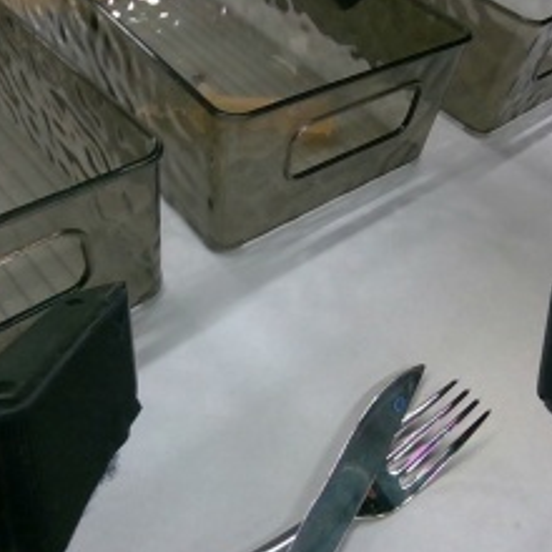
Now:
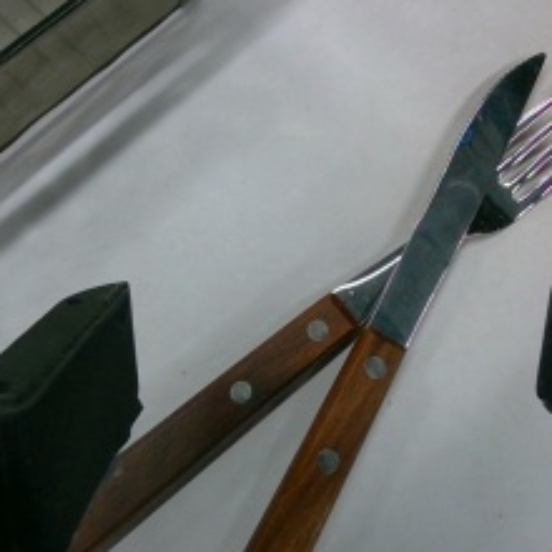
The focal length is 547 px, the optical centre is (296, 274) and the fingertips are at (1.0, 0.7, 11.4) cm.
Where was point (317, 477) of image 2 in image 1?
out of view
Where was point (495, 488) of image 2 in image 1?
out of view
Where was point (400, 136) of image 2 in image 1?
[306, 423]
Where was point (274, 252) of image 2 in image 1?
[183, 521]
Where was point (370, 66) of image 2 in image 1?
[286, 362]
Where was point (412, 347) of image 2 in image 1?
out of view
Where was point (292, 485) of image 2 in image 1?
out of view
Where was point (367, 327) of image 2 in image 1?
out of view
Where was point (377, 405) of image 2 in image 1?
out of view
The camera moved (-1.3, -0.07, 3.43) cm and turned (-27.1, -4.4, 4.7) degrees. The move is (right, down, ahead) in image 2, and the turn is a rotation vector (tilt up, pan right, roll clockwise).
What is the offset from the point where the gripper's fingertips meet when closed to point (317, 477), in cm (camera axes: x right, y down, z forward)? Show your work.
Match in image 1: out of view, so can't triangulate
Depth by eye ≈ 14.4 cm
Right of the camera = (x − centre x) × depth ÷ focal length = (317 − 296) × 14.4 ÷ 547 = 0.6 cm
Down from the camera = (y − centre y) × depth ÷ focal length = (477 − 274) × 14.4 ÷ 547 = 5.3 cm
Offset = (right, down, depth) − fingertips = (0.6, 5.3, 14.4) − (1.0, 0.7, 11.4) = (-0.4, 4.6, 3.0) cm
Between the fingers? no
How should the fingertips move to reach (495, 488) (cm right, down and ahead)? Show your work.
Match in image 1: out of view, so can't triangulate
Depth by eye ≈ 15.2 cm
Right of the camera = (x − centre x) × depth ÷ focal length = (495 − 296) × 15.2 ÷ 547 = 5.5 cm
Down from the camera = (y − centre y) × depth ÷ focal length = (488 − 274) × 15.2 ÷ 547 = 5.9 cm
Offset = (right, down, depth) − fingertips = (5.5, 5.9, 15.2) − (1.0, 0.7, 11.4) = (4.5, 5.2, 3.8) cm
Between the fingers? no
